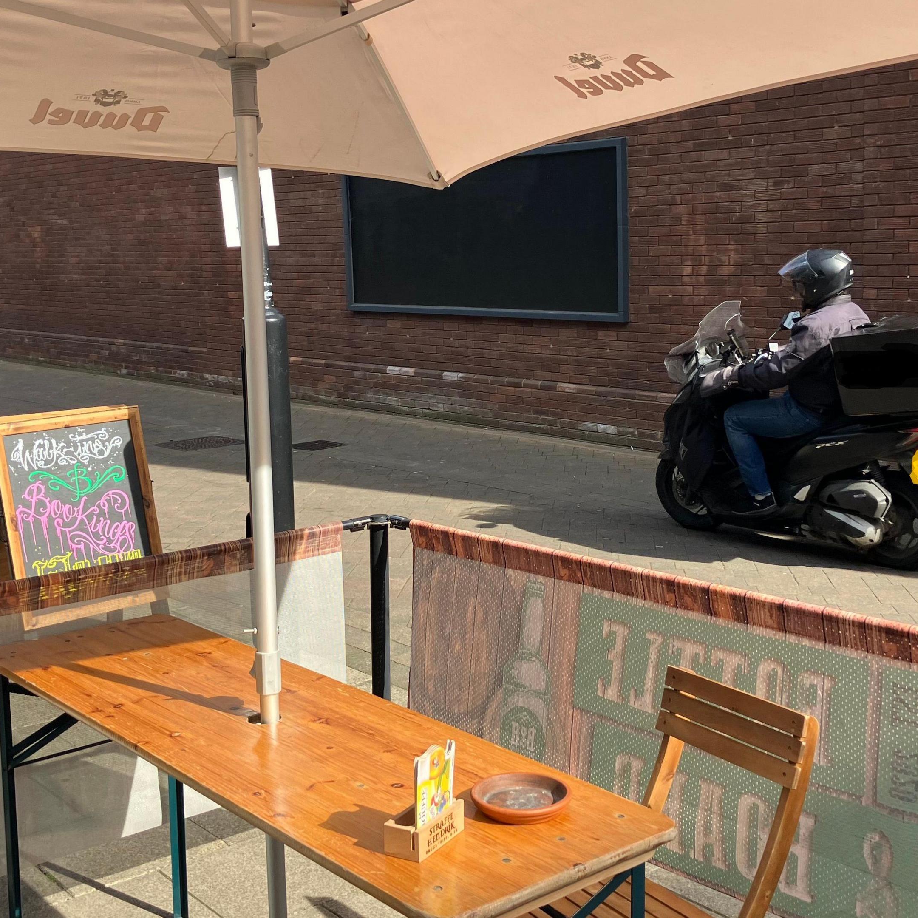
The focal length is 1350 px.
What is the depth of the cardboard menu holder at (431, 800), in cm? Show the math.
Opposite edges: (453, 739), (398, 857)
Actual size ≈ 24.2 cm
Apparent size = √((453 - 398)² + (857 - 739)²) = 130 px
Depth = focal length × actual size / apparent size = 1350 × 24.2 / 130 = 251.3 cm
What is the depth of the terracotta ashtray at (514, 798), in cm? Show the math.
Opposite edges: (471, 797), (570, 797)
Actual size ≈ 20.0 cm
Apparent size = 570 - 471 = 99 px
Depth = focal length × actual size / apparent size = 1350 × 20.0 / 99 = 272.7 cm
